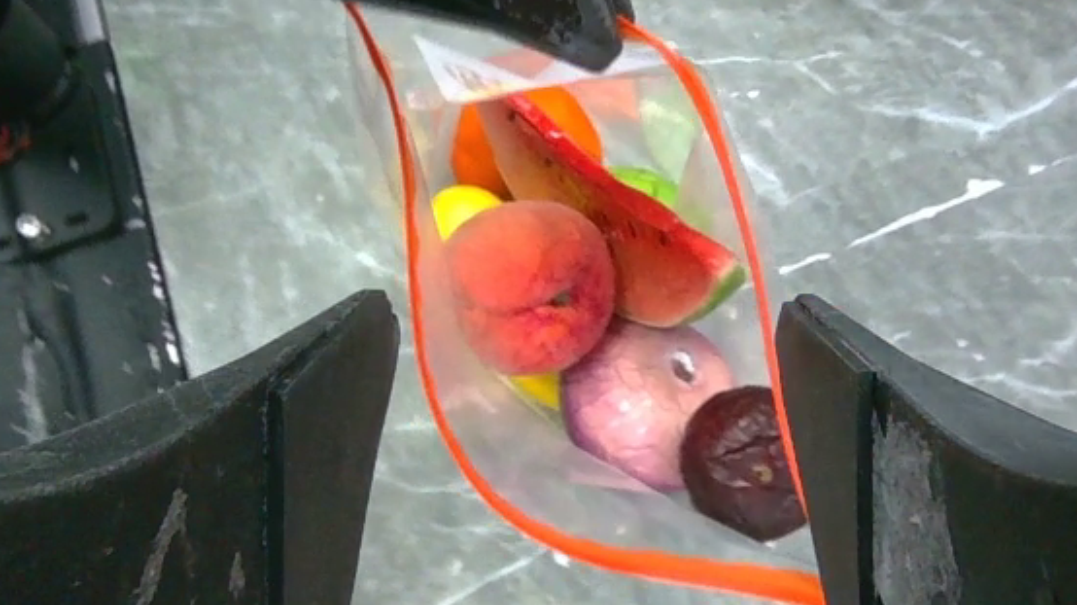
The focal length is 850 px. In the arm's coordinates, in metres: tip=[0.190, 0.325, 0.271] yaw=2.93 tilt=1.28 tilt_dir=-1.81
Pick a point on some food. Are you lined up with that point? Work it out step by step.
Food: at (529, 261)
Going straight down, the gripper lands at: (555, 476)
Error right in the picture ≈ -0.014 m
Error up in the picture ≈ 0.060 m
Picture right, in the arm's axes = (cos(yaw), sin(yaw)) = (cos(2.93), sin(2.93)) = (-0.978, 0.210)
Picture up, in the arm's axes = (-sin(yaw), cos(yaw)) = (-0.210, -0.978)
Move = error right · picture right + error up · picture up = -0.014 · (-0.978, 0.210) + 0.060 · (-0.210, -0.978) = (0.001, -0.062) m
New position = tip + move = (0.190, 0.325) + (0.001, -0.062) = (0.191, 0.263) m
Distance to move = √(0.001² + (-0.062)²) = 0.062 m
Lined up (within 0.02 m)? 0.062 ≥ 0.02, so no
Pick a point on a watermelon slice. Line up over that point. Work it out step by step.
Watermelon slice: at (677, 269)
Going straight down, the gripper lands at: (555, 476)
Error right in the picture ≈ 0.037 m
Error up in the picture ≈ 0.054 m
Picture right, in the arm's axes = (cos(yaw), sin(yaw)) = (cos(2.93), sin(2.93)) = (-0.978, 0.210)
Picture up, in the arm's axes = (-sin(yaw), cos(yaw)) = (-0.210, -0.978)
Move = error right · picture right + error up · picture up = 0.037 · (-0.978, 0.210) + 0.054 · (-0.210, -0.978) = (-0.048, -0.045) m
New position = tip + move = (0.190, 0.325) + (-0.048, -0.045) = (0.142, 0.280) m
Distance to move = √((-0.048)² + (-0.045)²) = 0.066 m
Already lined up (within 0.02 m)? 0.066 ≥ 0.02, so no
